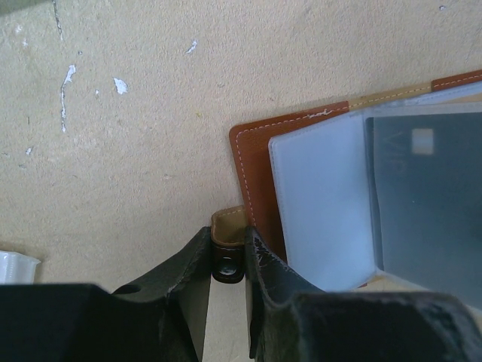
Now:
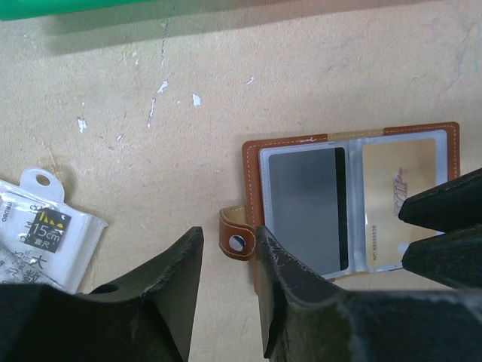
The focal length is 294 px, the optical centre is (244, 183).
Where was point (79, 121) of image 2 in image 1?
out of view
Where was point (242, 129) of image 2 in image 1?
[191, 118]
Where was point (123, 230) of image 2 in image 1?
[64, 263]
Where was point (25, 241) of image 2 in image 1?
out of view
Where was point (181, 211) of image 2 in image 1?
[131, 233]
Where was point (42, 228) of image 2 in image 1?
out of view
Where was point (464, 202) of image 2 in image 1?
moved
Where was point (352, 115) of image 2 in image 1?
[346, 77]
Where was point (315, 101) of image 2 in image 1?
[291, 63]
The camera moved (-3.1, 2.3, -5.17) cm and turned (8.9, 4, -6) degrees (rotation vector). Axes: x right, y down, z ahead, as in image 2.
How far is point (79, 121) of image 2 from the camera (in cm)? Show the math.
In image 1: out of view, so can't triangulate
Depth ≈ 17.7 cm
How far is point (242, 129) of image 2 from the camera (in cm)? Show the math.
In image 1: (191, 118)
Lens distortion: small
Corrected for the turn = (191, 118) rotated by (-8.9, -4, 6) degrees = (176, 158)
Disparity in x = 176 - 242 = -66 px
Pixels from centre = 176 - 244 = -68 px
Depth = (focal length × move right - pixels from centre × move ahead) / disparity = (294 × (-3.1) - (-68) × (-5.17)) / (-66) = (-911.4 - 351.56) / (-66) = -1262.96 / (-66) = 19.1 cm
